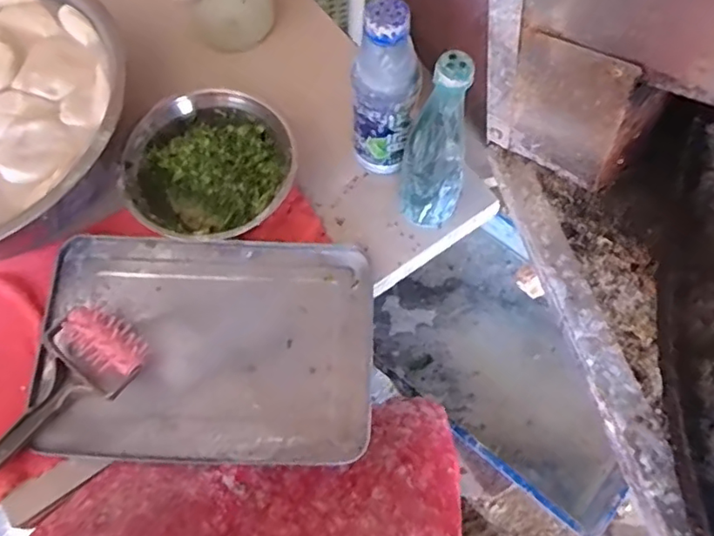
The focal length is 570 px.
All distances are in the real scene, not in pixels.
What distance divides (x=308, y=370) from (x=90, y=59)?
1.398 feet

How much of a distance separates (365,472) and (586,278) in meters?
0.297

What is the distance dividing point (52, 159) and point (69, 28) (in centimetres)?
17.2

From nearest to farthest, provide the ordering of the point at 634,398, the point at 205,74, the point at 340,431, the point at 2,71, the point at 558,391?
the point at 634,398 < the point at 340,431 < the point at 2,71 < the point at 205,74 < the point at 558,391

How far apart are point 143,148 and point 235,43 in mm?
209

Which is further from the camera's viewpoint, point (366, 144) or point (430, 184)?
point (366, 144)

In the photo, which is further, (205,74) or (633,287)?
(205,74)

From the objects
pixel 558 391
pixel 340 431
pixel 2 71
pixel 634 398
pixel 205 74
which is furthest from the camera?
pixel 558 391

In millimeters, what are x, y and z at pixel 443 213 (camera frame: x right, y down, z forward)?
(96, -60, 639)

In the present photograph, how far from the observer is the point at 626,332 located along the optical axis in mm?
513

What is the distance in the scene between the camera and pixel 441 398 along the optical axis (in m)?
0.862

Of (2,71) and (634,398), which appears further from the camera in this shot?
(2,71)

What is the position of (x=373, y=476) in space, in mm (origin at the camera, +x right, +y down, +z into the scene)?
(17, 215, 592)

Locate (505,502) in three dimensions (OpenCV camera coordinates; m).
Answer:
(0.327, 0.518, 1.267)

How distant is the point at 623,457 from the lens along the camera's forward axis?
1.611 feet

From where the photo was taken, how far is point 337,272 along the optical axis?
0.635m

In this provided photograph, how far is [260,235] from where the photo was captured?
651mm

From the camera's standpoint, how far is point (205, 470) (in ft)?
1.846

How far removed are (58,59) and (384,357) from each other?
0.582 metres

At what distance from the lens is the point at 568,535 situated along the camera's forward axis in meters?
1.244

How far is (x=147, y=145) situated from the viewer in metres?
0.653

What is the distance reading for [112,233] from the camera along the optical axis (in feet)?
2.135

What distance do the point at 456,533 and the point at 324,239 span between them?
337mm
